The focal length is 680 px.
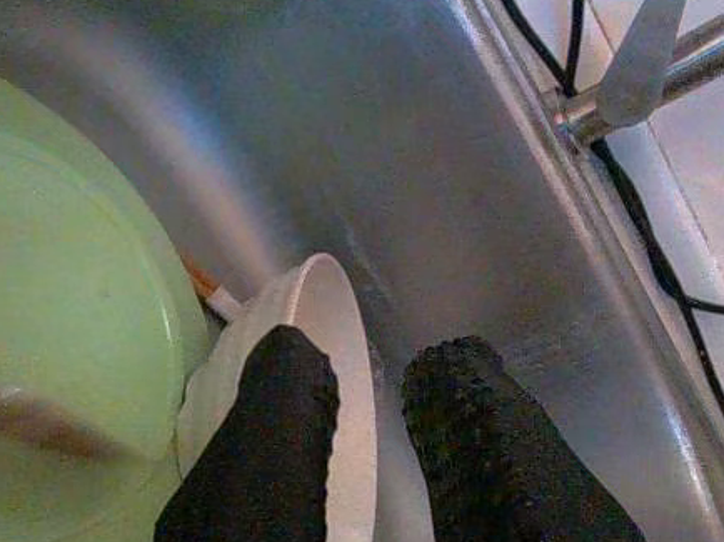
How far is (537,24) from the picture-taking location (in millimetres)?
377

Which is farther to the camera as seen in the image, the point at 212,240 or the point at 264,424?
the point at 212,240

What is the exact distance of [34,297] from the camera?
24.7 cm

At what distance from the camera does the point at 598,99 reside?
0.324 metres

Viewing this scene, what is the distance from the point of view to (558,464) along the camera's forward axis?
0.070 metres

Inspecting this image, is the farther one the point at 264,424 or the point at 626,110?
the point at 626,110

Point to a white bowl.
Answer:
(354, 436)

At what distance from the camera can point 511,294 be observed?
353 mm

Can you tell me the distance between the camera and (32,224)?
259 mm

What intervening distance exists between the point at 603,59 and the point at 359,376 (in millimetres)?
220

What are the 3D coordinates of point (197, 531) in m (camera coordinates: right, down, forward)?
(-0.016, 0.025, 0.062)

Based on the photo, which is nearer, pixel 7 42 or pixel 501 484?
pixel 501 484

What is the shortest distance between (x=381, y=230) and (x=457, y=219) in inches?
1.65

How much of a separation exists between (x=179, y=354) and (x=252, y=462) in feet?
0.799

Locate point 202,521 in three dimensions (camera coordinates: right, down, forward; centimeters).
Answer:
(-1.6, 2.5, 6.3)

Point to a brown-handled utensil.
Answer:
[12,409]

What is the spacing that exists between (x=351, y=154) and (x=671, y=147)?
0.203 metres

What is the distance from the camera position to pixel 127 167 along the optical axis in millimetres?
333

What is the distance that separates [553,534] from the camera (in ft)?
0.202
